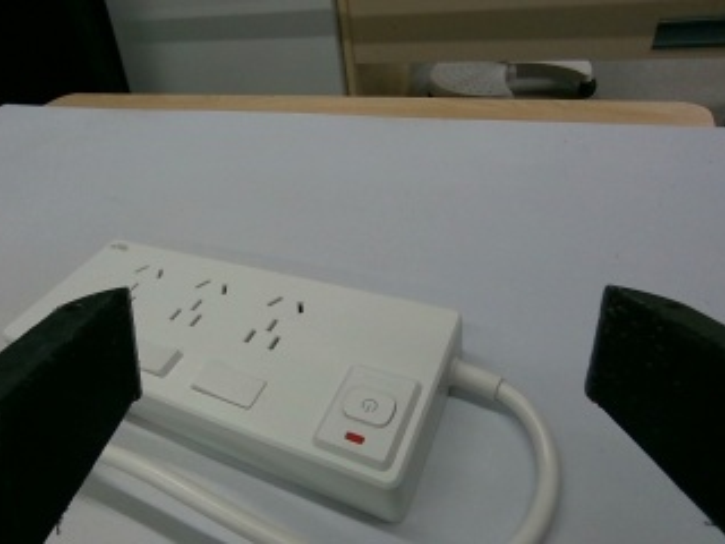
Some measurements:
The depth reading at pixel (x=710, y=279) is 0.250 metres.
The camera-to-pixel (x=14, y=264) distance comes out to 0.322 metres.
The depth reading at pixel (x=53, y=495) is 0.065 metres.
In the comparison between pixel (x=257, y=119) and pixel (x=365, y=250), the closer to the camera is pixel (x=365, y=250).
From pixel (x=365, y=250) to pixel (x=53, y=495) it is 0.238 metres.
